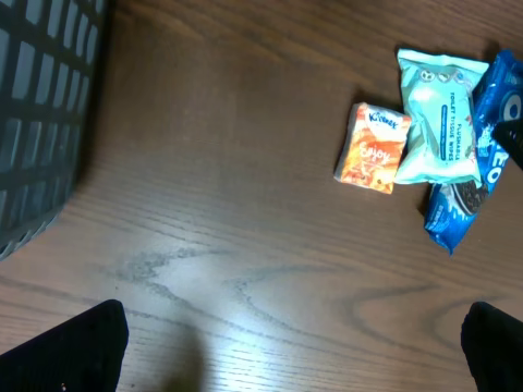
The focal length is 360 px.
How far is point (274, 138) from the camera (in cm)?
32.8
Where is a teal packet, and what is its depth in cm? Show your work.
Location: (440, 77)
Opposite edges: (440, 183), (443, 56)
Size in the image = √((443 − 440)² + (183 − 56)²) = 127 px
Actual size ≈ 11.7 cm
Depth = focal length × actual size ÷ size in the image = 360 × 11.7 ÷ 127 = 33.2 cm
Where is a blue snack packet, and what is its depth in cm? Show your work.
Location: (501, 93)
Opposite edges: (439, 244), (519, 61)
Size in the image = √((519 − 439)² + (244 − 61)²) = 200 px
Actual size ≈ 18.8 cm
Depth = focal length × actual size ÷ size in the image = 360 × 18.8 ÷ 200 = 33.8 cm
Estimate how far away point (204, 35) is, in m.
0.307
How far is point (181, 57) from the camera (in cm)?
30.6
